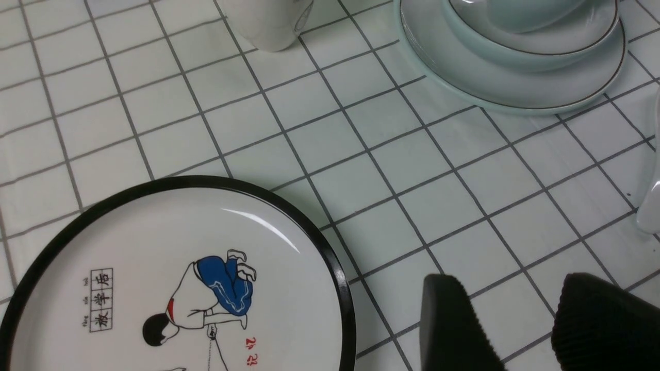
Which is the far one, the surface at (289,117) or the surface at (236,204)?
Options: the surface at (289,117) | the surface at (236,204)
the surface at (289,117)
Which is the far one, the surface at (81,23) or the surface at (226,159)?
Options: the surface at (226,159) | the surface at (81,23)
the surface at (81,23)
How far is the surface at (260,128) from where the picture was taken?
Options: 18.8 cm | 34.3 cm
34.3 cm
Tell me how far into the scene the surface at (619,70) sits, measured from the camera.
Options: 19.5 cm | 35.9 cm | 65.9 cm | 121.2 cm
35.9 cm
Tell me the distance between the camera and the surface at (600,58).
Options: 76.7 cm | 36.6 cm
36.6 cm
How far apart, point to point, are the surface at (81,23) and the surface at (236,204)?
Options: 22.0 cm | 10.7 cm
22.0 cm
